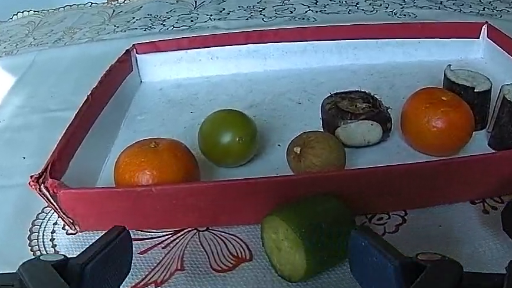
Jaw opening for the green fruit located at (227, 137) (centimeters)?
about 3.3 cm
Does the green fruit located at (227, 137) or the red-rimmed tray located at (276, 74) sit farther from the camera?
the red-rimmed tray
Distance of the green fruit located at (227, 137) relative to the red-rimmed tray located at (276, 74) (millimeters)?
about 134 mm
